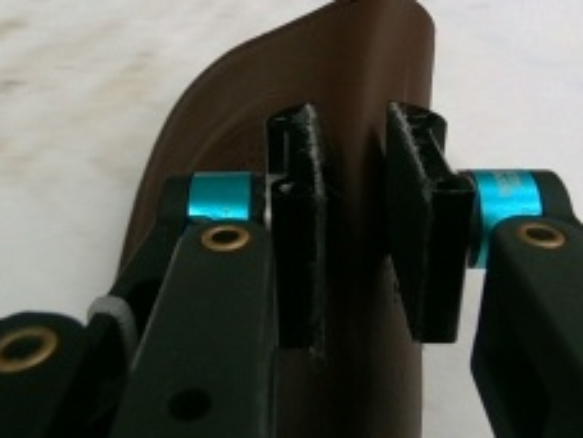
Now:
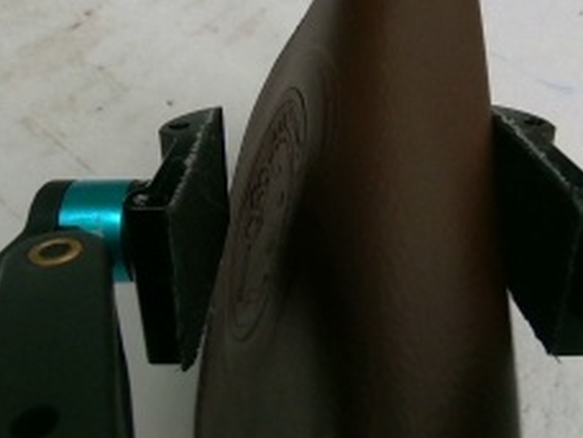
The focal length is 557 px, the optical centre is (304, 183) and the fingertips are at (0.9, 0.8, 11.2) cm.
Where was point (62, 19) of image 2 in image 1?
[125, 62]
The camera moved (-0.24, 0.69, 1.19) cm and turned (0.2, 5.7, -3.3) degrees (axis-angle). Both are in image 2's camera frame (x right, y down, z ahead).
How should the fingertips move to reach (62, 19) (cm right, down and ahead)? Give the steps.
Same point in image 1: (125, 62)
Lens distortion: small
Without the rotation = (125, 62) rotated by (-0.2, -5.7, 3.3) degrees = (69, 47)
Disparity in y = 47 - 19 = 28 px
Pixels from centre = 47 - 183 = -136 px
Depth = (focal length * move down - pixels from centre * move ahead) / disparity = (557 * 0.69 - (-136) * 1.19) / 28 = (384.33 - (-161.84)) / 28 = 546.17 / 28 = 19.5 cm
Right of the camera = (x - centre x) * depth / focal length = (62 - 304) * 19.5 / 557 = -8.5 cm
Down from the camera = (y - centre y) * depth / focal length = (19 - 183) * 19.5 / 557 = -5.7 cm
Offset = (right, down, depth) - fingertips = (-8.5, -5.7, 19.5) - (0.9, 0.8, 11.2) = (-9.4, -6.5, 8.3) cm
If I closed now, would that point be between the fingertips? no
